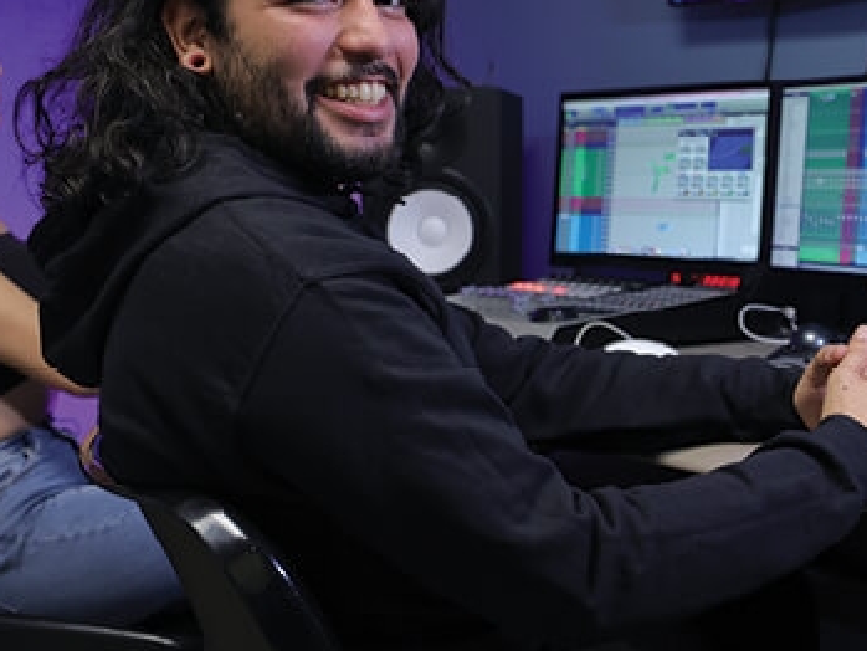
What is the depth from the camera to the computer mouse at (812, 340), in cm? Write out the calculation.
Edges: (782, 355), (835, 330)
True size across the line of sight ≈ 7.2 cm
Size in pixels = √((835 − 782)² + (355 − 330)²) = 59 px
Focal length ≈ 1400 px
Distance = focal length × true size / size in pixels = 1400 × 7.2 / 59 = 170.8 cm
